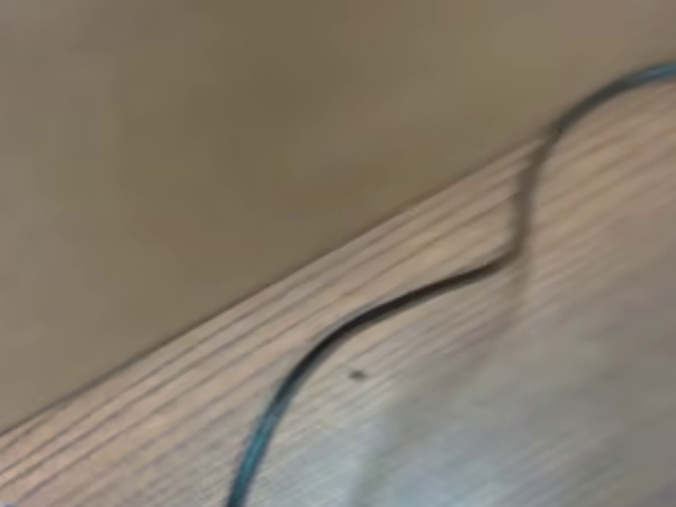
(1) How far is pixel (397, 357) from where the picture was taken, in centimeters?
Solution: approximately 34.6 centimeters
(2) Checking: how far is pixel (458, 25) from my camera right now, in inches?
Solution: approximately 11.6 inches
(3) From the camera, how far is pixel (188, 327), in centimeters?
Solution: approximately 37.5 centimeters
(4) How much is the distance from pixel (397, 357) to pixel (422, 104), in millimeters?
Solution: approximately 117 millimeters
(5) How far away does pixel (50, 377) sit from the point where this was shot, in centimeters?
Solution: approximately 34.9 centimeters
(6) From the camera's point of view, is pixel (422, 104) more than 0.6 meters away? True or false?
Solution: false
